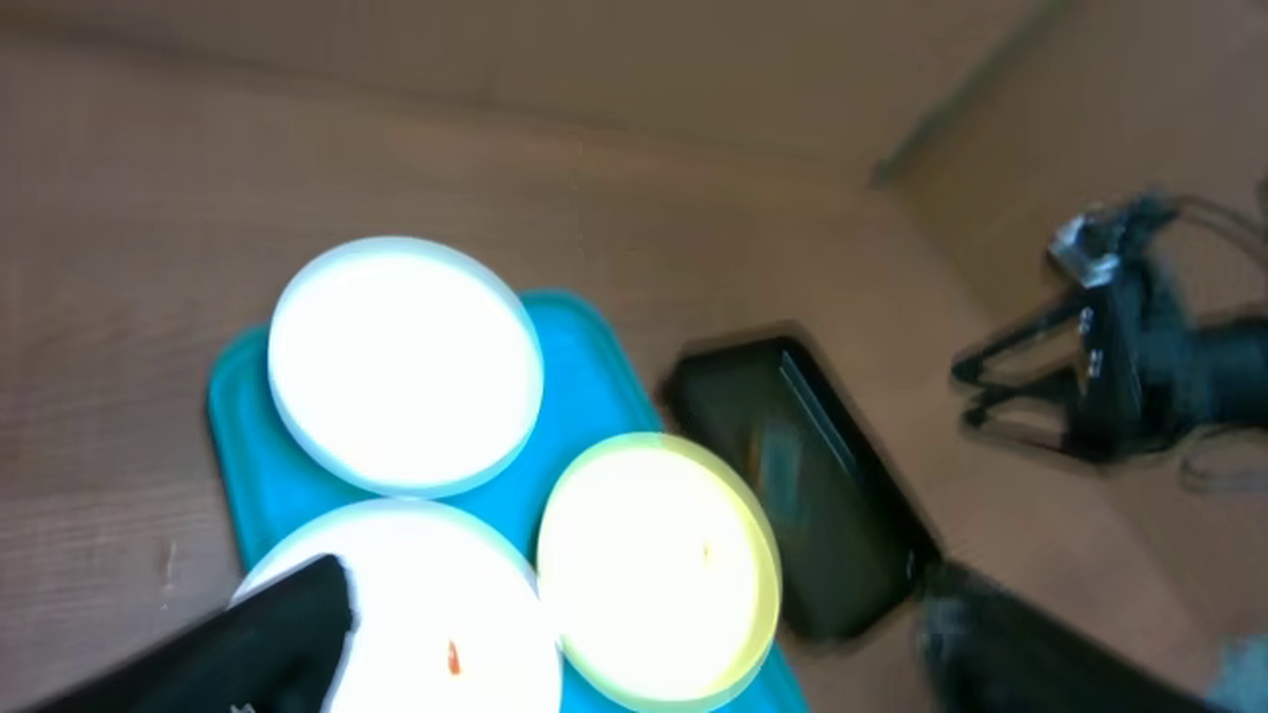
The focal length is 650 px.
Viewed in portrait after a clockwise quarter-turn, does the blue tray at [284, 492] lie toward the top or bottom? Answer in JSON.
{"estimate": "top"}

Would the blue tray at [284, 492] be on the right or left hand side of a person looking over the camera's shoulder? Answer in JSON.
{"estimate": "left"}

